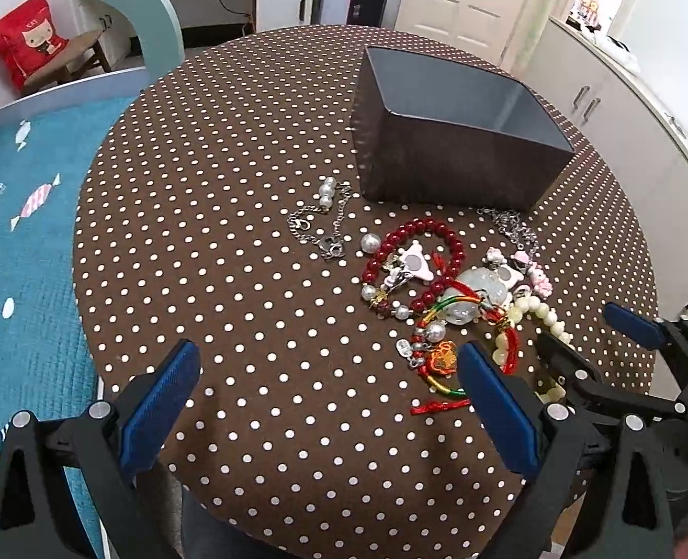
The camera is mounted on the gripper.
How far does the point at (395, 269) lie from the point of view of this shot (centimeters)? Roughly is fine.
17 centimeters.
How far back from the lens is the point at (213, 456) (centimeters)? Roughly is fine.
12 centimeters.
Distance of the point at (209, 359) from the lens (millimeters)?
141 millimeters.
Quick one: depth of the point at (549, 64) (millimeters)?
839 millimeters.
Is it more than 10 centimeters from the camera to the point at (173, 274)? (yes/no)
Yes.
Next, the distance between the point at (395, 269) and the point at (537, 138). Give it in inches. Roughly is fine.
7 inches.
